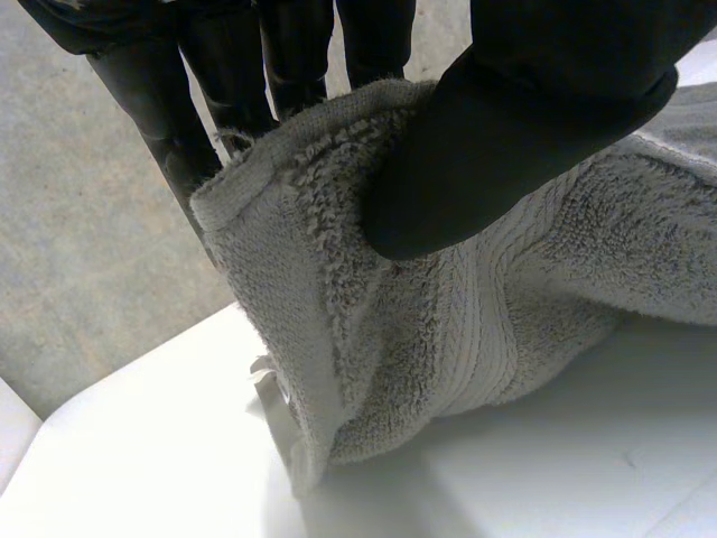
1. How far from the camera would you say point (156, 430) is, in centimetres? No need to be exact. Reply in plain English.
Its depth is about 41 centimetres.
2. Straight-line distance, point (215, 423) to point (119, 127), in centimetres? No need to be exact. Reply in plain English.
It comes to 39 centimetres.
3. From where this photo was taken, how far away is point (204, 311), in centimetres? No need to be exact. Reply in plain English.
I'd estimate 62 centimetres.
4. Say the depth of point (119, 127). Report lengths in centimetres. No need to be exact. Reply in plain English.
Point (119, 127) sits about 54 centimetres away.
